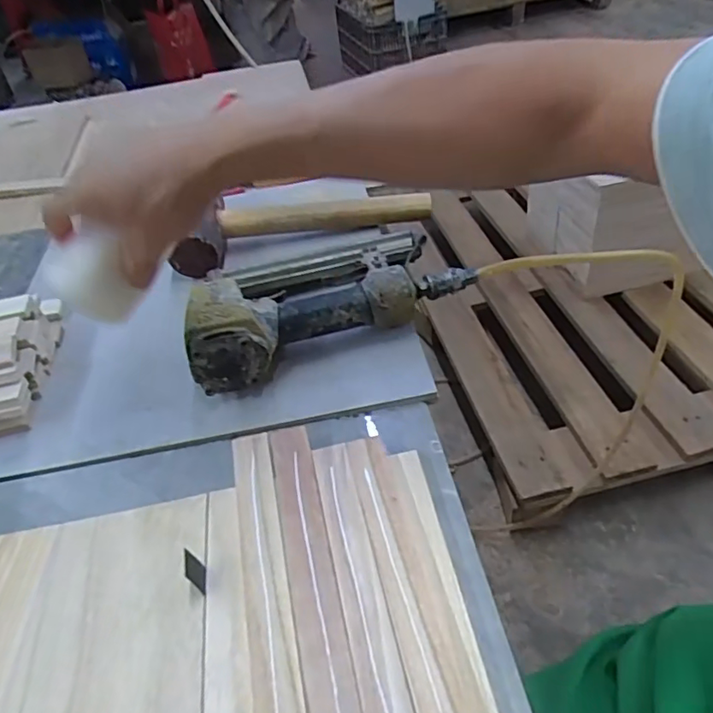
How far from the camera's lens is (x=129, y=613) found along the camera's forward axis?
344 mm

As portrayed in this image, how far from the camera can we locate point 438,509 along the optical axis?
37.6 centimetres

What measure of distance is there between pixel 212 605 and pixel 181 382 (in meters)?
0.200

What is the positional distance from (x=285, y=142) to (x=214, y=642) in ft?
0.937

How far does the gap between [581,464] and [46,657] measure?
89.4 cm

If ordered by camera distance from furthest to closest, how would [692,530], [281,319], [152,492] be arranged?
[692,530], [281,319], [152,492]

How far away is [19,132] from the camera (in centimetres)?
101.9

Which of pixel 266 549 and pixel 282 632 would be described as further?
pixel 266 549

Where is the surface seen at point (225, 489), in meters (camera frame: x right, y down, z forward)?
(-0.094, 0.095, 0.402)

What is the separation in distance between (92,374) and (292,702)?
1.153ft

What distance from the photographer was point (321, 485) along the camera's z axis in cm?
38.8

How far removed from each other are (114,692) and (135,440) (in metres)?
0.185

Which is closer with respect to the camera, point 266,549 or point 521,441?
point 266,549

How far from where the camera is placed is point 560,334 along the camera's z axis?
1.209 metres

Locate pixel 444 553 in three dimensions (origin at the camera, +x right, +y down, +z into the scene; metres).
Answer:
(0.055, 0.124, 0.355)

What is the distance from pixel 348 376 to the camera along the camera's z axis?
471mm

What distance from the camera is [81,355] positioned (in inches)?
21.38

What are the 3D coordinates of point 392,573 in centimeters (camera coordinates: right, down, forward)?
(2.2, 13.0, 33.7)

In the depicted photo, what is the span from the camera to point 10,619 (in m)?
0.346

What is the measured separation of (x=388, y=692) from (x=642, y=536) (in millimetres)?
913

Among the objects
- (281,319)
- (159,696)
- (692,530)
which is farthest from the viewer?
(692,530)

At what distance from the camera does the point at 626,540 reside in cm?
103.0

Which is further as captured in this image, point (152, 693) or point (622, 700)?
point (622, 700)
